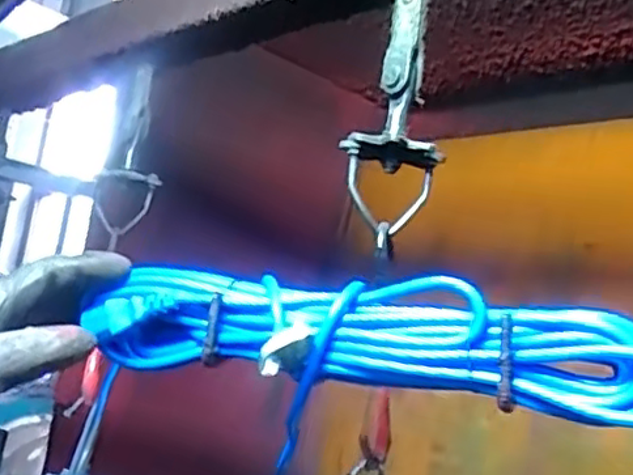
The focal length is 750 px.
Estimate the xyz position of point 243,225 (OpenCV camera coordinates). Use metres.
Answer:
(-0.136, -0.022, 1.422)

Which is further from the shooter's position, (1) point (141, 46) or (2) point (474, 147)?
(2) point (474, 147)

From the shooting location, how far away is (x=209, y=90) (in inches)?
61.46

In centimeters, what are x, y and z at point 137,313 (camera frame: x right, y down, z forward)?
(-11.6, 4.9, 49.7)

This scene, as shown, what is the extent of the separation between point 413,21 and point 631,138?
790 mm

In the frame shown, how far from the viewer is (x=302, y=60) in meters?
1.646

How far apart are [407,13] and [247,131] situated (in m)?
1.052

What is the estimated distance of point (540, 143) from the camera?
1.365 meters

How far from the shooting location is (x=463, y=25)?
132.0cm

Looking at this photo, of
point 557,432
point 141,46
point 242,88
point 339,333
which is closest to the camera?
point 339,333

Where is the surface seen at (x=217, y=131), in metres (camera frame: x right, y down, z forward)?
(-0.211, -0.227, 1.612)

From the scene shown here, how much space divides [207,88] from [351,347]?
3.881 ft

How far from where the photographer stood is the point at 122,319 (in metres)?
0.496

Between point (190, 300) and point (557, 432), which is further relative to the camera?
point (557, 432)

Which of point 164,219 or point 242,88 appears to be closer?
point 164,219

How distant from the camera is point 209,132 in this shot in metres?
1.612

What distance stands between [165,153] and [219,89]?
25.0 centimetres

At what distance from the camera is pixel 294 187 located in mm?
1646

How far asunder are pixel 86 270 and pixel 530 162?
3.386 ft

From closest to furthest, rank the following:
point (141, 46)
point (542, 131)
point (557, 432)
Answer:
point (141, 46), point (557, 432), point (542, 131)

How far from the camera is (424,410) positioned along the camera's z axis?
1425 mm

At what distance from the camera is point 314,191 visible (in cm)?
164.6

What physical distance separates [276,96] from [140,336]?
3.644 feet
